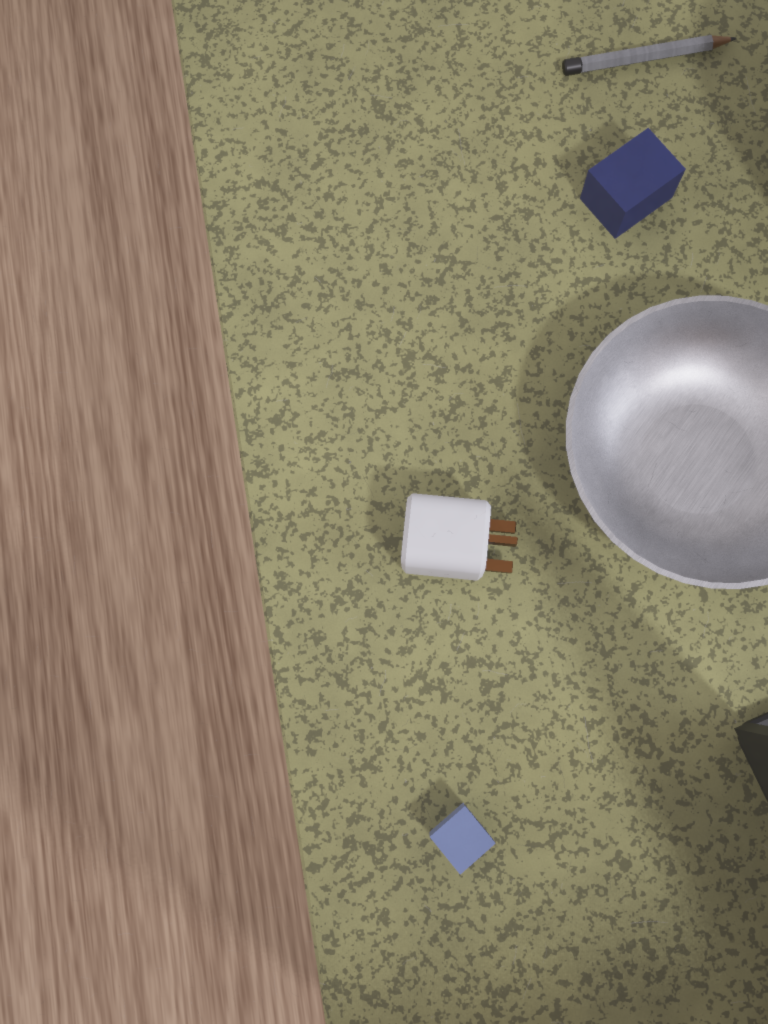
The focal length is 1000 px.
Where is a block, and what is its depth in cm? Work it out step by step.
Position in the image: (461, 838)
Opposite edges: (445, 818), (477, 858)
Span in pixels = √((477 - 445)² + (858 - 818)²) = 51 px
True span ≈ 2.5 cm
Distance from the camera = focal length × true span / span in pixels = 1000 × 2.5 / 51 = 49.0 cm
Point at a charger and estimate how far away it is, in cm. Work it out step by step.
Position in the image: (452, 537)
Opposite edges: (404, 532), (516, 543)
Span in pixels = √((516 - 404)² + (543 - 532)²) = 113 px
True span ≈ 5.9 cm
Distance from the camera = focal length × true span / span in pixels = 1000 × 5.9 / 113 = 52.2 cm
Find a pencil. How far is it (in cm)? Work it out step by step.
Position in the image: (643, 54)
Opposite edges: (562, 68), (736, 37)
Span in pixels = √((736 - 562)² + (68 - 37)²) = 177 px
True span ≈ 10.8 cm
Distance from the camera = focal length × true span / span in pixels = 1000 × 10.8 / 177 = 61.0 cm
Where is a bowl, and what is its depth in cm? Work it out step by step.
Position in the image: (679, 440)
Opposite edges: (667, 302), (667, 575)
Span in pixels = 575 - 302 = 273 px
True span ≈ 14.6 cm
Distance from the camera = focal length × true span / span in pixels = 1000 × 14.6 / 273 = 53.5 cm
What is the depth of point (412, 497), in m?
0.523
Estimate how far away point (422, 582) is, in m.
0.554
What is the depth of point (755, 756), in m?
0.500
